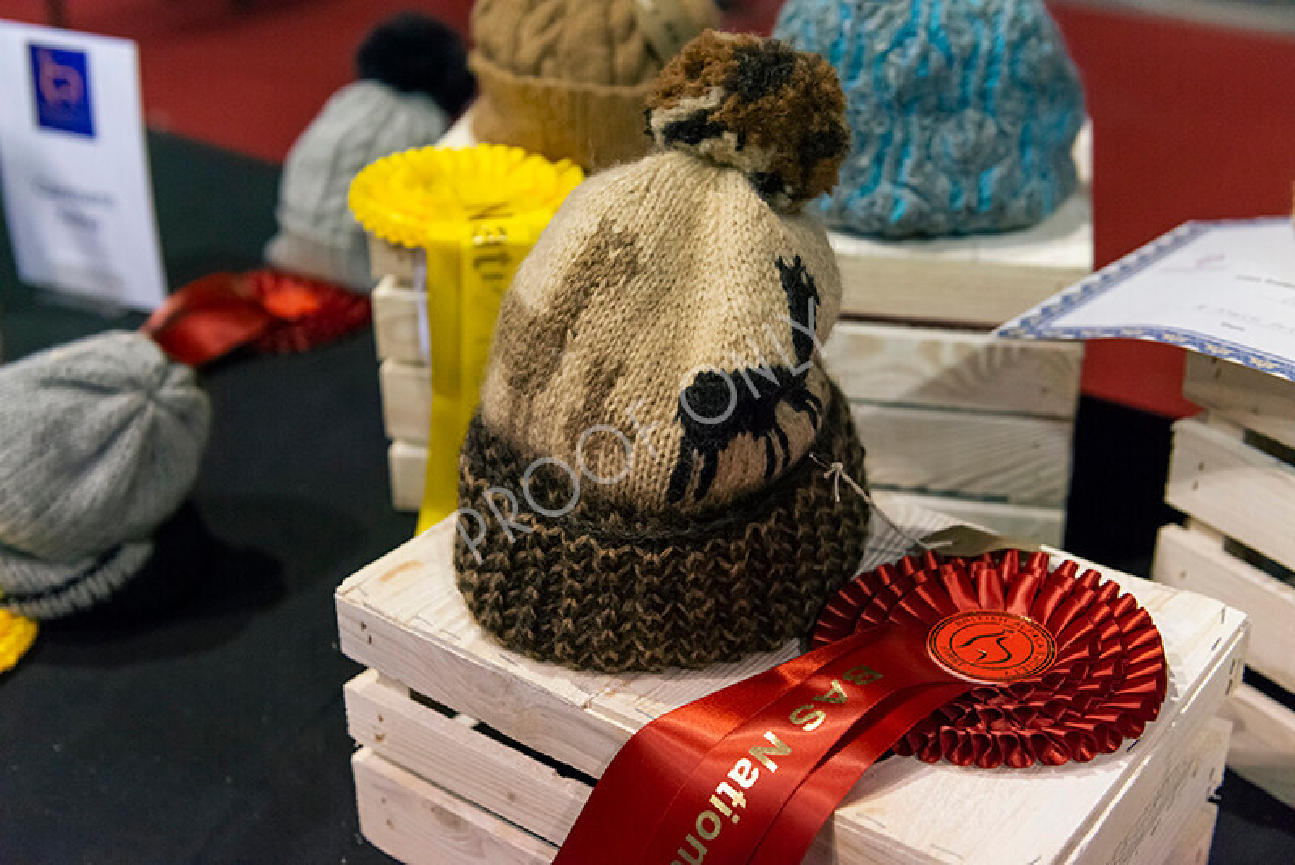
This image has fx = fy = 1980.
More than 420 millimetres between the camera and the red rosette located at (1044, 702)? True or false? True
Range to the black pompom located at (418, 60) (mm)? Tell me briefly. Around 1524 millimetres.
From this vantage point, how far off is the knitted hat with moose design located at (674, 391) (mm)? Tell me briefly. About 885 millimetres from the camera.
